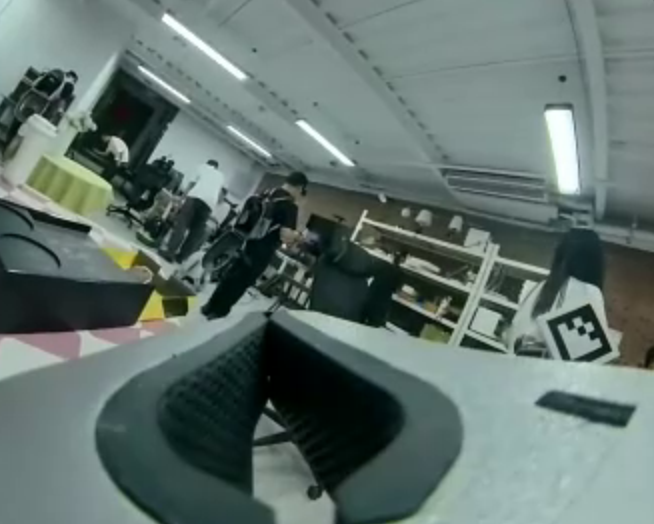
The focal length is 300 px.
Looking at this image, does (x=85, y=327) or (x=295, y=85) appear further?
(x=295, y=85)

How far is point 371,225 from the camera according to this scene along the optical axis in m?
4.829

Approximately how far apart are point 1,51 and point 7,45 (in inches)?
4.96

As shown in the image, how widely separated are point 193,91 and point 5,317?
5135 millimetres

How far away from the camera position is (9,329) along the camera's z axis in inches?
9.15

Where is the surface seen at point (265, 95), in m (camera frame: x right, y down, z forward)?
(-0.897, -2.538, 4.063)

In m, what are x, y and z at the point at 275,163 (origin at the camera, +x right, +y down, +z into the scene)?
(-0.900, -1.739, 5.116)

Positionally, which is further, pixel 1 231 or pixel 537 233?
pixel 537 233

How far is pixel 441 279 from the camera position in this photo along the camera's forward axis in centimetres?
387.7

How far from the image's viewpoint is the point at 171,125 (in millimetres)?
4054

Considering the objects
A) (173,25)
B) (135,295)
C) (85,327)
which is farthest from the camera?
(173,25)

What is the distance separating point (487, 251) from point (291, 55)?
3.318 metres

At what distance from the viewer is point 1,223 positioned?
0.820 feet

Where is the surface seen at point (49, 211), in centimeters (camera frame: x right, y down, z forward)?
(-71.2, -8.3, 57.9)

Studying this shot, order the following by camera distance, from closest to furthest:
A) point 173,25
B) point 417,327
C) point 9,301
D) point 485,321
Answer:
1. point 9,301
2. point 173,25
3. point 485,321
4. point 417,327

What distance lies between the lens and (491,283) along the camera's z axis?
3.818 metres

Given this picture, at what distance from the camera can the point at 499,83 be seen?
7.213ft

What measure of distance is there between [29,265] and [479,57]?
9.431ft

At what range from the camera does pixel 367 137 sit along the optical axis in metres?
4.341

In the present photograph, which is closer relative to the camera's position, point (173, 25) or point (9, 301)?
point (9, 301)

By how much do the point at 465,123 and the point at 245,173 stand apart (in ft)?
12.166

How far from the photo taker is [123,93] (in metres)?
3.640

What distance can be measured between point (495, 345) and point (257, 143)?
4496 millimetres
